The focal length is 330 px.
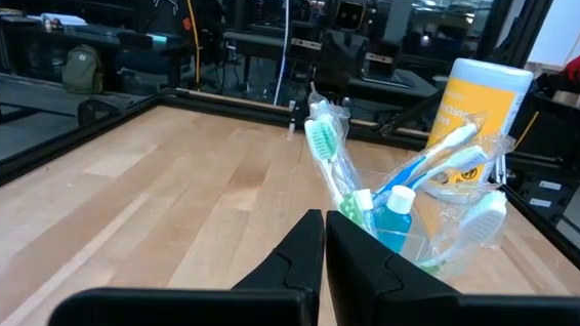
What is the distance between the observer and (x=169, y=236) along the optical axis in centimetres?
35.1

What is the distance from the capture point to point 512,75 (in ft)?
1.467

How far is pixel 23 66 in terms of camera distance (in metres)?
3.430

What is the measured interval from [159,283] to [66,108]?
3323 mm

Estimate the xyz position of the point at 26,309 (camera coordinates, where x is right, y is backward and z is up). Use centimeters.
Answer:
(-19.9, -24.7, -11.0)

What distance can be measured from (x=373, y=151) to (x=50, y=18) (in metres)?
2.303

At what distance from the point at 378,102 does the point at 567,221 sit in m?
2.453

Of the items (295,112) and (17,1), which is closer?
(295,112)

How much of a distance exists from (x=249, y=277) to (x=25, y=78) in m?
4.527

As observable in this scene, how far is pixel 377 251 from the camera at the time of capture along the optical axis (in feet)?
0.246

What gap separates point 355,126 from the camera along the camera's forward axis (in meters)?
0.772

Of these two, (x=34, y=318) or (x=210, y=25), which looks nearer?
(x=34, y=318)

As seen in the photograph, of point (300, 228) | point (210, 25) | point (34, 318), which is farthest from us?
point (210, 25)

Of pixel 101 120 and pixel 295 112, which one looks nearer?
pixel 101 120

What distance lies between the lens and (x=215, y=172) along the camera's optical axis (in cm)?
49.9

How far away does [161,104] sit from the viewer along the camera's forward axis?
75.7 cm

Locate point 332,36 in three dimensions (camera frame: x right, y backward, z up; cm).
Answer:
(6.7, -52.1, 19.8)

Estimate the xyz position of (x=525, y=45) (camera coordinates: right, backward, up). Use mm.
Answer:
(453, -634, 226)

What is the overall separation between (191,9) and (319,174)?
106.11 inches

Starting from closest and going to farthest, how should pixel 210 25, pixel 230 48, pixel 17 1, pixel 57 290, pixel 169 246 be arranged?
pixel 57 290, pixel 169 246, pixel 230 48, pixel 210 25, pixel 17 1

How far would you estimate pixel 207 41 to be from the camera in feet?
9.756

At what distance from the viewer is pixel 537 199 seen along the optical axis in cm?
75.0

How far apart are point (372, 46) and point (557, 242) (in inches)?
15.87
